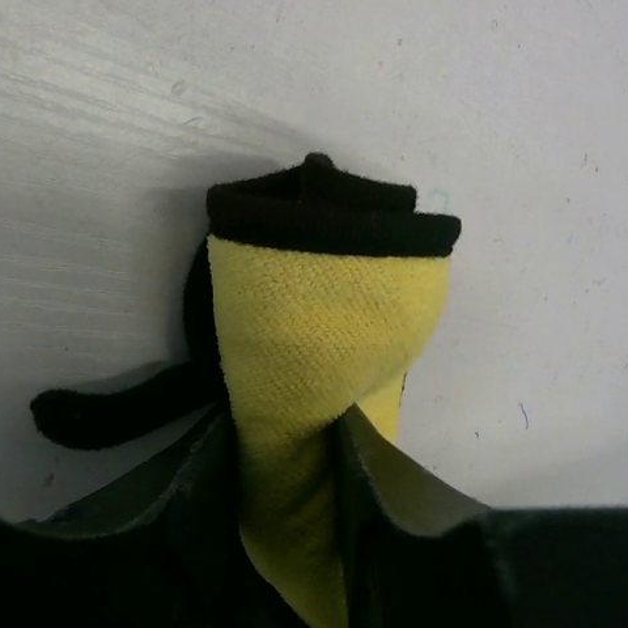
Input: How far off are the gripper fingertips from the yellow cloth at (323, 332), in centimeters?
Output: 4.4 centimeters
